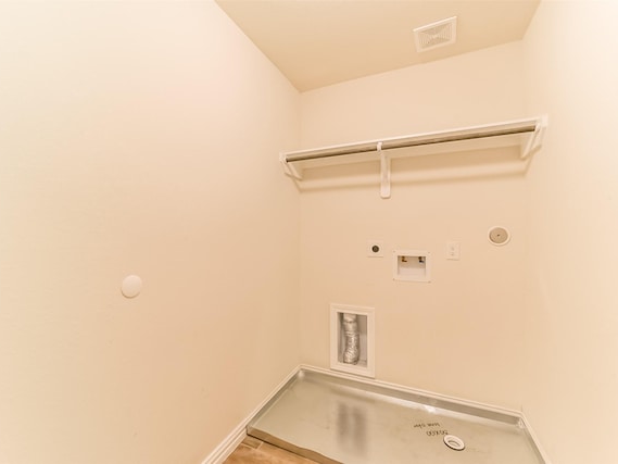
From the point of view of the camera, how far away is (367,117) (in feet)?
6.67

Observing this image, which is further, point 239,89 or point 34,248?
point 239,89

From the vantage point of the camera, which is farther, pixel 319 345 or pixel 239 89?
pixel 319 345

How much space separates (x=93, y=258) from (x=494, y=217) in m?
2.03

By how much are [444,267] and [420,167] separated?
0.68 metres

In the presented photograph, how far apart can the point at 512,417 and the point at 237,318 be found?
1725 mm

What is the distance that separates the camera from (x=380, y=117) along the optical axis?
200cm

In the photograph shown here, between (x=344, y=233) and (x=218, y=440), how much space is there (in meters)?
1.47

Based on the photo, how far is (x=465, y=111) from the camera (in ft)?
5.90

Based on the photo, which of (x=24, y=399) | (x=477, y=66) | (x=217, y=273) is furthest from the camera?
(x=477, y=66)

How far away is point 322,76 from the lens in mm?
2023

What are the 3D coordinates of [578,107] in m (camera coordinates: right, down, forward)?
(1.04, -0.48, 1.09)

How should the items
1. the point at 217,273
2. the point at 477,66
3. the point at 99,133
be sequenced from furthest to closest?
the point at 477,66 → the point at 217,273 → the point at 99,133

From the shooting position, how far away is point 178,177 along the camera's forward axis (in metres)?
1.13

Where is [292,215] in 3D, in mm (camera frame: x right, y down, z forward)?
(-132, -126, 2096)

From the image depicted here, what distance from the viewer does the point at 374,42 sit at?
167 centimetres

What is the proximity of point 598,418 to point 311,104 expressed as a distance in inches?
91.0

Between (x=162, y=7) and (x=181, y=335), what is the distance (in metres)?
1.36

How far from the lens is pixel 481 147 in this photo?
1.70 metres

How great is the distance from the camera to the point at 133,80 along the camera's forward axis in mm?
956

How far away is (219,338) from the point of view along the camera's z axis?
4.45ft

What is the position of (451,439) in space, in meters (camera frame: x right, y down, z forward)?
(0.78, 1.14, 1.53)

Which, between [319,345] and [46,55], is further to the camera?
[319,345]
